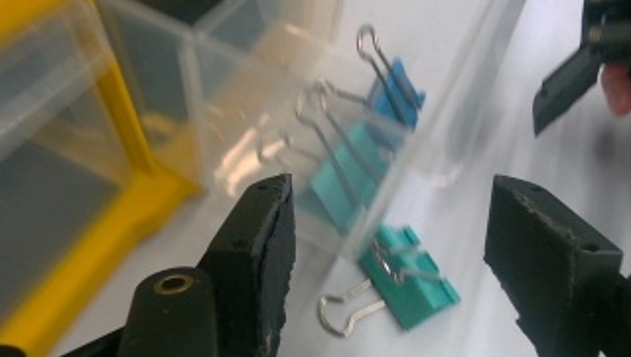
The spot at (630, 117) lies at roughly 26 centimetres from the camera.
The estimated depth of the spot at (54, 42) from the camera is 11 centimetres.
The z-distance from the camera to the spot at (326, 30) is 22 centimetres.
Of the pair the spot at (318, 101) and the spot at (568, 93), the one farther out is the spot at (568, 93).
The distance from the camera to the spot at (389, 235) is 18 centimetres.
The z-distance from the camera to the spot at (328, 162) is 13 centimetres.
